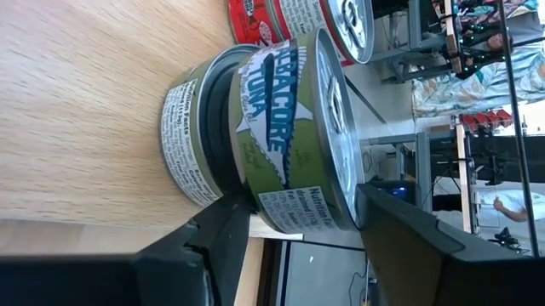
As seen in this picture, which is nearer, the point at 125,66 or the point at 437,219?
the point at 437,219

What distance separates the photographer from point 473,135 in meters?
2.493

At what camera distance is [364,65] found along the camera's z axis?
2750mm

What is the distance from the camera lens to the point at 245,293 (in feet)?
0.761

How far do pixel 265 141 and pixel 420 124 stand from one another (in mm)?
4655

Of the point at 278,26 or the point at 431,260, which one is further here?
the point at 278,26

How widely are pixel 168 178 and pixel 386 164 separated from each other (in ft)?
9.633

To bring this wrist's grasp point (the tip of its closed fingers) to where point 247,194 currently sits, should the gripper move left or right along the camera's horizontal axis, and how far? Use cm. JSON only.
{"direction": "left", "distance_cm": 2.1}

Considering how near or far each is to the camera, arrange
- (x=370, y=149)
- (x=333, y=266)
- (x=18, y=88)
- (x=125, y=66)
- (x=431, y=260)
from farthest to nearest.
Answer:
(x=370, y=149), (x=333, y=266), (x=125, y=66), (x=18, y=88), (x=431, y=260)

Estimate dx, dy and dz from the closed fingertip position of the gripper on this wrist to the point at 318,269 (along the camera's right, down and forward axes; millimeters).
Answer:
(294, 756, 1749)

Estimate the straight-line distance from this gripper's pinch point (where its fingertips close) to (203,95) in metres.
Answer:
0.062

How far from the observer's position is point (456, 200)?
235.4cm

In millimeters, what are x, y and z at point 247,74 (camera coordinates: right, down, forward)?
(-10, -32, 110)

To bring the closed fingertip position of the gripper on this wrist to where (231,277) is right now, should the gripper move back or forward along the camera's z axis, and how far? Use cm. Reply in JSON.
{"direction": "back", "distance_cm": 2.6}

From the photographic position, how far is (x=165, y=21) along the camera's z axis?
14.6cm

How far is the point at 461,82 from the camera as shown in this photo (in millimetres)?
3779

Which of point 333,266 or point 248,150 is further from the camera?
point 333,266

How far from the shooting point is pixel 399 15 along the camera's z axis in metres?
2.857

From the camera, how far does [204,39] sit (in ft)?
0.546

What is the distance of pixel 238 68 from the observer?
117mm

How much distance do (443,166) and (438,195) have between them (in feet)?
0.914

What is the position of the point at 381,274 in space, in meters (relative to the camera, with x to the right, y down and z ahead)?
(0.034, 0.038, 0.085)

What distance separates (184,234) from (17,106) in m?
0.082

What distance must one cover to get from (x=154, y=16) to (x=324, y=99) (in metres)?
0.103

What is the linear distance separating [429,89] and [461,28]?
154.1 cm

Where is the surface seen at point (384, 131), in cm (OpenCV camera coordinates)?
(123.7, -24.9, 309.1)

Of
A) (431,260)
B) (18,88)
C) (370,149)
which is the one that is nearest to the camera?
(431,260)
